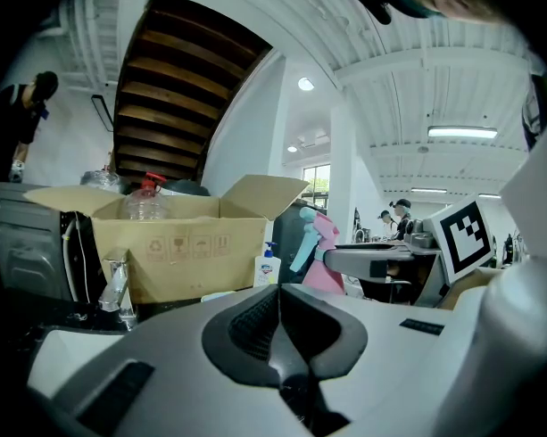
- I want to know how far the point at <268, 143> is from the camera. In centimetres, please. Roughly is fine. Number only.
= 81
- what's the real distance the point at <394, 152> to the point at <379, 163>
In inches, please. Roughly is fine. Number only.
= 36
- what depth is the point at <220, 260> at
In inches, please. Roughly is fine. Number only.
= 15
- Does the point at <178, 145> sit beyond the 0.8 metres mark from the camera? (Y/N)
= Y
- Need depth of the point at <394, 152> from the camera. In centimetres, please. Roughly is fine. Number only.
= 205
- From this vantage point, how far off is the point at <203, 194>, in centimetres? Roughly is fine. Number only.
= 113
